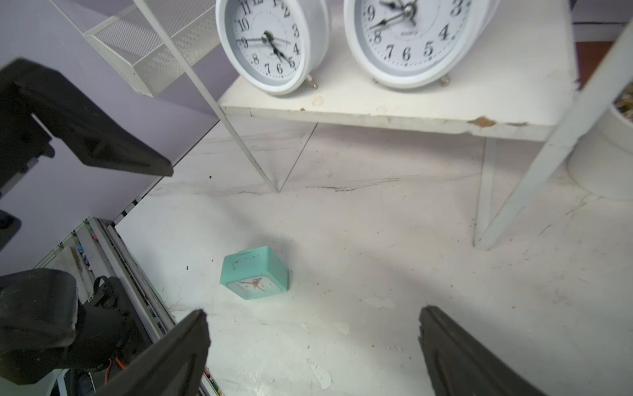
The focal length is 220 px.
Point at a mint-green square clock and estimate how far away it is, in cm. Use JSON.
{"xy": [254, 275], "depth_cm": 24.1}
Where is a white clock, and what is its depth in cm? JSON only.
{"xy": [273, 33], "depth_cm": 17.6}
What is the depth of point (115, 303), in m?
0.340
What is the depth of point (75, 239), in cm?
46.9
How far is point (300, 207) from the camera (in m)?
0.346
